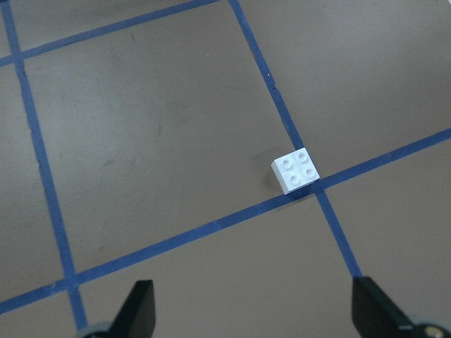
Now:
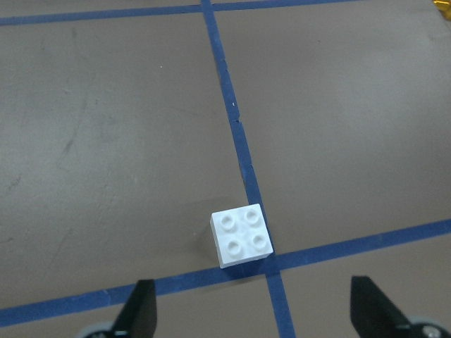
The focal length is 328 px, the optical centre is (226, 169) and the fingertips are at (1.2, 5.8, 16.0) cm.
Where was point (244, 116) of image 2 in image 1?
[278, 83]
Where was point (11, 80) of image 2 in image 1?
[101, 87]
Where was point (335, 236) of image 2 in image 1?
[358, 159]
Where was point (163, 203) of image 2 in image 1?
[235, 159]
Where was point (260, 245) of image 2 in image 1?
[310, 175]
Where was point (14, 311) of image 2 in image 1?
[162, 244]
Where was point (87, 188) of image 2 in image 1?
[182, 157]
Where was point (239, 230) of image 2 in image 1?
[295, 167]
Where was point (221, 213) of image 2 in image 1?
[281, 158]
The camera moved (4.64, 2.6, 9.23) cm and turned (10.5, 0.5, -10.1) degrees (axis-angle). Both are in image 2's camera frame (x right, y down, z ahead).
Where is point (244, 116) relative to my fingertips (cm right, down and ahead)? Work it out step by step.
Match in image 1: (278, 83)
Lens distortion: small
With the camera's turn undone = (278, 83) rotated by (-10.5, -0.5, 10.1) degrees = (282, 155)
Shift in y = 155 - 116 = 39 px
Pixels from centre = 155 - 169 = -14 px
Depth = (focal length · move down - pixels from centre · move ahead) / shift = (328 · 2.6 - (-14) · 9.23) / 39 = (852.8 - (-129.22)) / 39 = 982.02 / 39 = 25.2 cm
Right of the camera = (x - centre x) · depth / focal length = (244 - 226) · 25.2 / 328 = 1.4 cm
Down from the camera = (y - centre y) · depth / focal length = (116 - 169) · 25.2 / 328 = -4.1 cm
Offset = (right, down, depth) - fingertips = (1.4, -4.1, 25.2) - (1.2, 5.8, 16.0) = (0.2, -9.9, 9.2) cm
Is that point where the fingertips would close? no
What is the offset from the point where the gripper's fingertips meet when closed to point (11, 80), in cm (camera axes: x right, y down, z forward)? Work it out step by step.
Match in image 1: (101, 87)
Lens distortion: small
With the camera's turn undone = (101, 87) rotated by (-10.5, -0.5, 10.1) degrees = (113, 128)
Shift in x = 113 - 11 = 102 px
Pixels from centre = 113 - 226 = -113 px
Depth = (focal length · move right - pixels from centre · move ahead) / shift = (328 · 4.64 - (-113) · 9.23) / 102 = (1521.92 - (-1042.99)) / 102 = 2564.91 / 102 = 25.1 cm
Right of the camera = (x - centre x) · depth / focal length = (11 - 226) · 25.1 / 328 = -16.5 cm
Down from the camera = (y - centre y) · depth / focal length = (80 - 169) · 25.1 / 328 = -6.8 cm
Offset = (right, down, depth) - fingertips = (-16.5, -6.8, 25.1) - (1.2, 5.8, 16.0) = (-17.7, -12.6, 9.1) cm
Is that point where the fingertips would close? no
